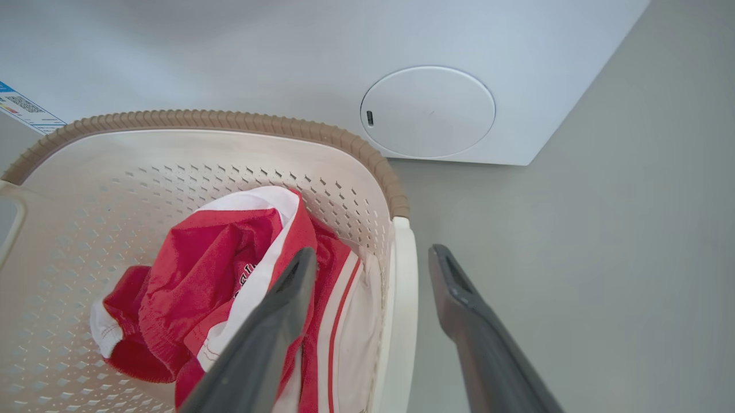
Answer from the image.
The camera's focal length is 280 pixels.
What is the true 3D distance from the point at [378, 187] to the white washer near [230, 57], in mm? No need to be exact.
161 millimetres
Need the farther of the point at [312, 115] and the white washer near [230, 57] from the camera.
The point at [312, 115]
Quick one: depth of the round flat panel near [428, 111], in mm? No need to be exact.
237 millimetres
